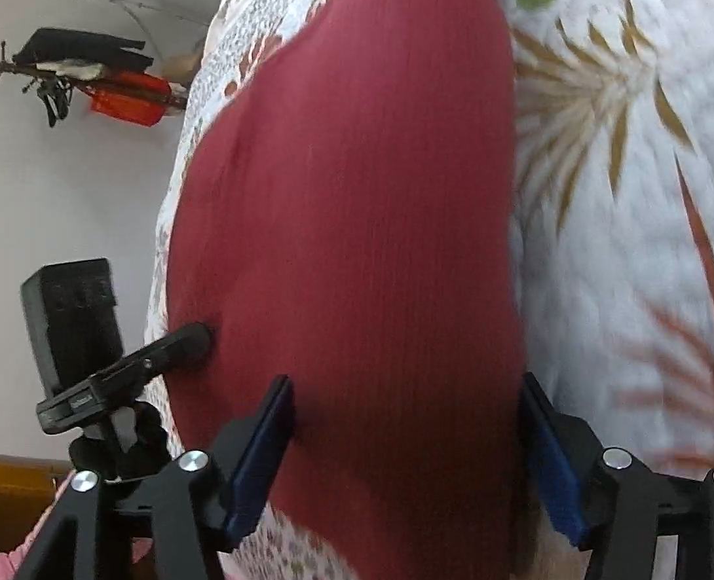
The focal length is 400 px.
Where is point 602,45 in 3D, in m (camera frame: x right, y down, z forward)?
(0.079, -0.081, 0.096)

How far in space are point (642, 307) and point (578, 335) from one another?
21 millimetres

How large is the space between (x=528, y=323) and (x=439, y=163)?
5.5 cm

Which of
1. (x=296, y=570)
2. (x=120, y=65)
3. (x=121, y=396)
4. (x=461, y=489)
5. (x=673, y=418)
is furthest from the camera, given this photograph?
(x=120, y=65)

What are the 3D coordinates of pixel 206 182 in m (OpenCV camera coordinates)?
(-0.095, -0.065, 0.232)

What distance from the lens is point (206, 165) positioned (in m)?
0.238

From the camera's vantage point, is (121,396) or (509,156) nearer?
(509,156)

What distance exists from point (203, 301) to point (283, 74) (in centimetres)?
13.2

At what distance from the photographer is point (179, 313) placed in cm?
23.8

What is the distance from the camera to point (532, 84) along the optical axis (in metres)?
0.119

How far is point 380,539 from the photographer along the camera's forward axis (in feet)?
0.379

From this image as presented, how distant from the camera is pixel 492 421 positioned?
0.104 metres

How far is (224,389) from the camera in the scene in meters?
0.204

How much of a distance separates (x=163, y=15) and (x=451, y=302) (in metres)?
2.889

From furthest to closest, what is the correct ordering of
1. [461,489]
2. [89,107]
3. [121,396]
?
[89,107] > [121,396] > [461,489]

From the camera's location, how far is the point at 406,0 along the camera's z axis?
0.112 meters

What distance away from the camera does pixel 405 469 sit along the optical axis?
109 mm

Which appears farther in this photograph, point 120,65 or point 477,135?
point 120,65

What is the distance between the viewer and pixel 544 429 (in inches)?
3.40

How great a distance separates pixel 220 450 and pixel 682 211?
0.131 m

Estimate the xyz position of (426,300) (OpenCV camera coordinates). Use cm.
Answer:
(1.9, 0.3, 10.6)

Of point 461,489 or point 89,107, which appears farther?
point 89,107

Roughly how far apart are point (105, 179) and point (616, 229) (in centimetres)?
241.6
